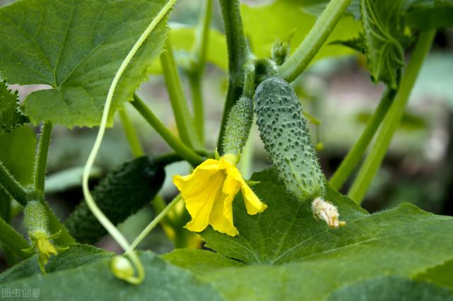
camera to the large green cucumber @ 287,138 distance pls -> It's roughly 53 cm from the lens.
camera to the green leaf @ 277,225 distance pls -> It's roughly 55 cm from the lens.
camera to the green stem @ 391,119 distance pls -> It's roughly 70 cm from the lens.
